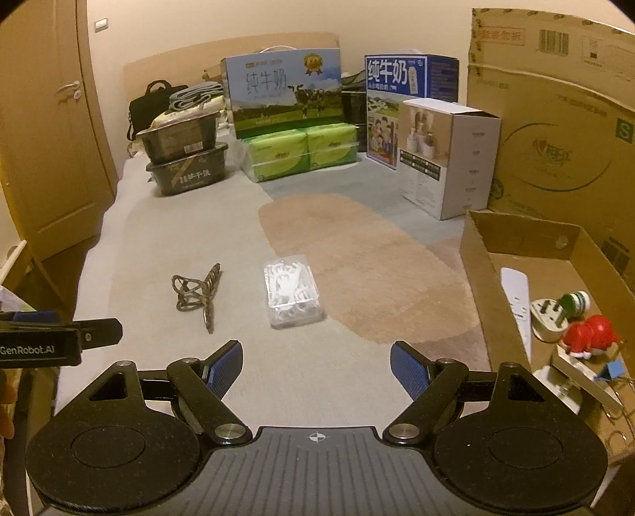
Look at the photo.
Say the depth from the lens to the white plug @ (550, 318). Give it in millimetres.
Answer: 252 millimetres
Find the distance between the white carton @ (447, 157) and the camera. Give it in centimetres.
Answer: 39.3 centimetres
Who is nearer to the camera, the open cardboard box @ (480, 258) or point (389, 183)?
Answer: the open cardboard box @ (480, 258)
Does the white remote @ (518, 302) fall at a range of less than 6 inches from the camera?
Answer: no
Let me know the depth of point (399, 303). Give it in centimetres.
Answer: 32.2 centimetres
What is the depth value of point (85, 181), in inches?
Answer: 52.2 inches
